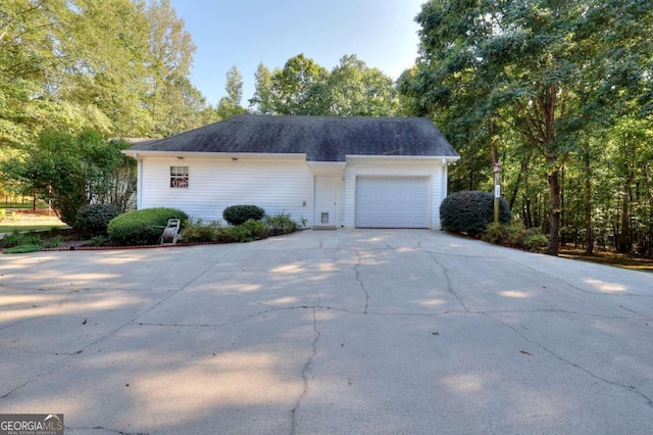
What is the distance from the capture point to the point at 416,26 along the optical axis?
48.4 ft

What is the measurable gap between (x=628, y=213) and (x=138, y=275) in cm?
2060

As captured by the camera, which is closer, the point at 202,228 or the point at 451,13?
the point at 202,228

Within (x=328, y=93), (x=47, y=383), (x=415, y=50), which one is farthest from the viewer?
(x=328, y=93)

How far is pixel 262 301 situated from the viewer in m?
4.15

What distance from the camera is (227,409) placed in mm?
2004

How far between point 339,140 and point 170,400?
12.1m

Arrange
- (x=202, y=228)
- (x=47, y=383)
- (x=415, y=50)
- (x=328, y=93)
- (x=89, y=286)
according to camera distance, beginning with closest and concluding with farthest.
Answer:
(x=47, y=383)
(x=89, y=286)
(x=202, y=228)
(x=415, y=50)
(x=328, y=93)

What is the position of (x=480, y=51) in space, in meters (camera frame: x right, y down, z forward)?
(5.55, -5.99, 11.03)

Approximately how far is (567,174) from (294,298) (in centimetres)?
1737

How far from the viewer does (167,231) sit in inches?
359

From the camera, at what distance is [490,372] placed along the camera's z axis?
98.1 inches

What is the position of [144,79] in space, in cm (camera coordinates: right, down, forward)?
(-1287, -977, 2158)

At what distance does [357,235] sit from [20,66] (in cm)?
1630

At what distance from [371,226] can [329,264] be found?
638cm

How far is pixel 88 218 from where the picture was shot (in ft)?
32.4

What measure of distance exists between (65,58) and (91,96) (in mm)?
2366

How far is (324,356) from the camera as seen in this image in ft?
8.87

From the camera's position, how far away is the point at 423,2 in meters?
14.5

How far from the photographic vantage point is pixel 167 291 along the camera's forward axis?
4539 mm

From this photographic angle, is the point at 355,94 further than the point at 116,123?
Yes

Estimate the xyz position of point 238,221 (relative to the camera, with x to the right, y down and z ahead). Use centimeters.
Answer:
(-320, 13, 1108)

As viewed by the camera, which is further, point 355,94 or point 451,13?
point 355,94
